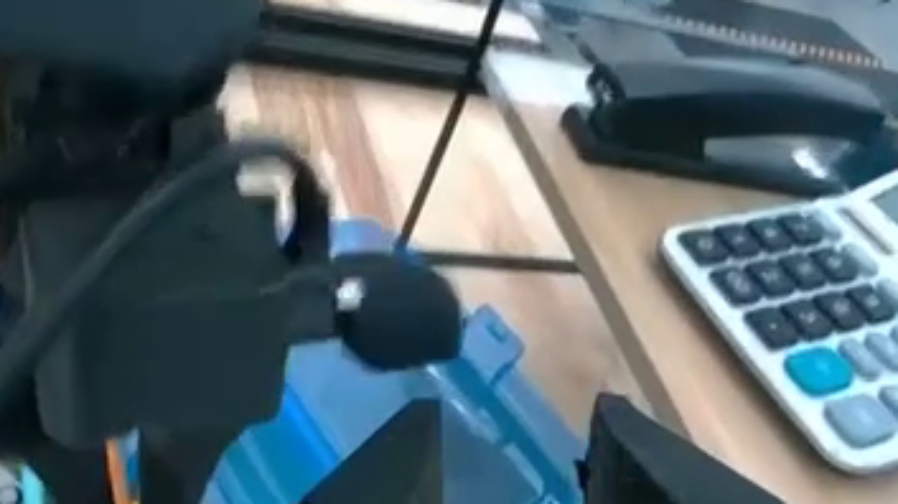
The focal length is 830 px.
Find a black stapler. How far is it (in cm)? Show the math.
Pixel: (672, 108)
Edges: (714, 180), (734, 59)
Size in pixels = sqrt((734 - 714)^2 + (180 - 59)^2) = 123 px
Physical size ≈ 5.7 cm
Distance from the camera = focal length * physical size / size in pixels = 830 * 5.7 / 123 = 38.5 cm
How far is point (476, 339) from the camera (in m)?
0.472
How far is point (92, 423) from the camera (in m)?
0.165
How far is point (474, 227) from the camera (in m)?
0.580
